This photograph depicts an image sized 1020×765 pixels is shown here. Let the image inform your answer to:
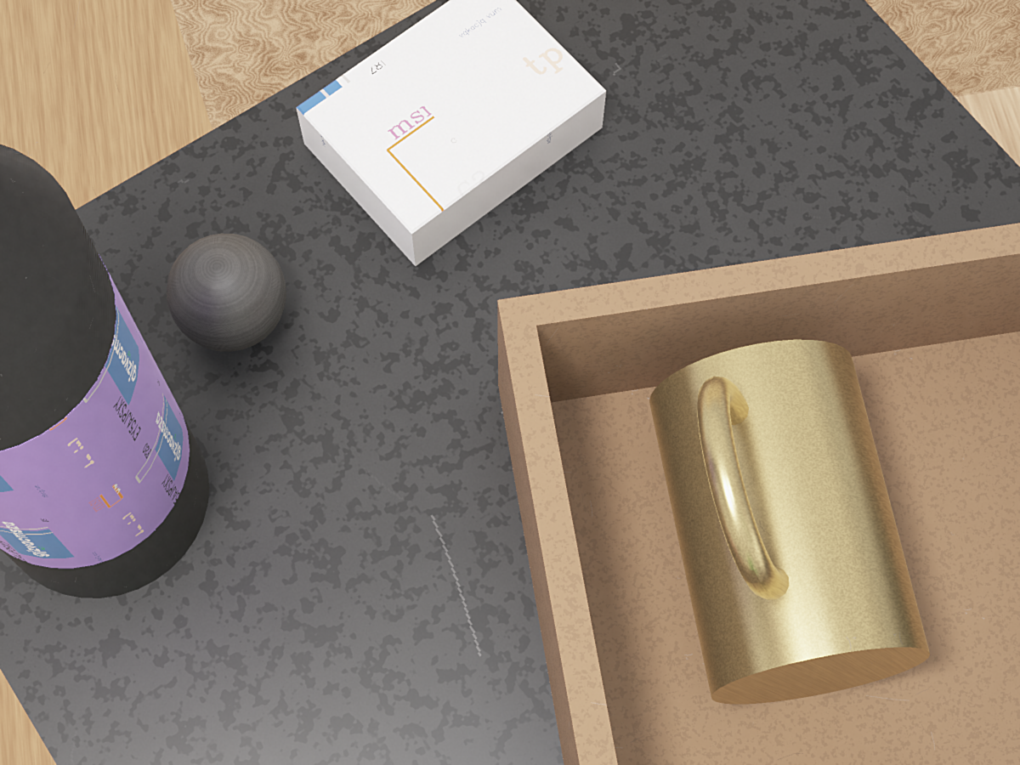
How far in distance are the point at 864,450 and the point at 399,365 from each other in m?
0.18

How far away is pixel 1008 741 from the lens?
54.5 cm

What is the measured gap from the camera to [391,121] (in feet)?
1.98

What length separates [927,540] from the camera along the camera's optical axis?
571 millimetres

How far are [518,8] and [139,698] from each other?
0.29 meters

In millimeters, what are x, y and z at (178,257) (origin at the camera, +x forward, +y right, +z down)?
(577, -118, -44)

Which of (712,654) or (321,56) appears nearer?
(712,654)

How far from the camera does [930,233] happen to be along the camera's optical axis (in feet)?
2.03

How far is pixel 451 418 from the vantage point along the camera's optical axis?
0.59m

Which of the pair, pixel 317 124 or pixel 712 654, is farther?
pixel 317 124

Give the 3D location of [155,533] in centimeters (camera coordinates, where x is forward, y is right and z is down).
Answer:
(53.5, -11.8, 5.0)

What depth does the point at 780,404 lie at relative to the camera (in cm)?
51.4

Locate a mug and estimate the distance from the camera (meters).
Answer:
(807, 516), 0.500 meters

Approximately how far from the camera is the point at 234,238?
57.6cm

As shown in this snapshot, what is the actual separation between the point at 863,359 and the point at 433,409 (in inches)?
6.28

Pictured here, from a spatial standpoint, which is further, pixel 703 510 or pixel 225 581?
pixel 225 581

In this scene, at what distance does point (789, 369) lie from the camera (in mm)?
519

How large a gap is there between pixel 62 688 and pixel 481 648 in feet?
0.47
